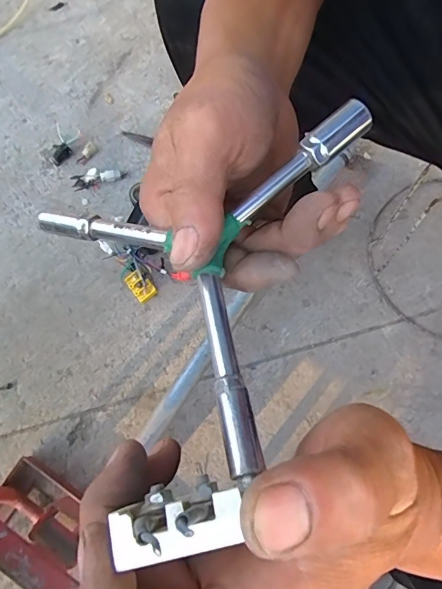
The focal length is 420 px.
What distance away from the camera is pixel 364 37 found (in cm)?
32.5

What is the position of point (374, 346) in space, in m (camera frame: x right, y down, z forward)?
(0.258, 0.087, 0.708)

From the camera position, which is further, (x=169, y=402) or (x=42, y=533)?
(x=169, y=402)

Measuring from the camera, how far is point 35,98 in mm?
878

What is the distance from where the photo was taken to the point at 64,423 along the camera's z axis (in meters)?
0.684

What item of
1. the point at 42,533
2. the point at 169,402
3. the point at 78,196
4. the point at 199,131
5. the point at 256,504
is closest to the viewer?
the point at 256,504

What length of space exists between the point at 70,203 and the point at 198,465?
0.535 meters

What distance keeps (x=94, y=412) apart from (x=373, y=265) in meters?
0.536

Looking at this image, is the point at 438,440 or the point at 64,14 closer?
the point at 438,440

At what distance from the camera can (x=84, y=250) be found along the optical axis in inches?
30.44

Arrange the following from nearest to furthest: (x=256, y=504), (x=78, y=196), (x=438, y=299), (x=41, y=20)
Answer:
1. (x=256, y=504)
2. (x=438, y=299)
3. (x=78, y=196)
4. (x=41, y=20)

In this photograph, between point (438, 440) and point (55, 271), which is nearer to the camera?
point (438, 440)

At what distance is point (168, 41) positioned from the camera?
0.387 metres

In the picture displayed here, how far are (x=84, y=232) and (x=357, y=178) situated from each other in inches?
28.22

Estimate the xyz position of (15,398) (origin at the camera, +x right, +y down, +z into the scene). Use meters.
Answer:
(-0.339, 0.171, 0.694)

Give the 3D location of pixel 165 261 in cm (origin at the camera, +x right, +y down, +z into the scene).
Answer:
(-9.6, -5.7, 73.3)

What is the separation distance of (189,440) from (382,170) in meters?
0.608

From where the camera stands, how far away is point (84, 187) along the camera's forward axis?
0.806 m

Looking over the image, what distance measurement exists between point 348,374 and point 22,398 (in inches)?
21.23

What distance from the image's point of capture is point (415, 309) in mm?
724

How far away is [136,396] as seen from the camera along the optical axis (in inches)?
27.54

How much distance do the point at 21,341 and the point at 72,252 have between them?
18.1 centimetres

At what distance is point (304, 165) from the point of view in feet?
0.633
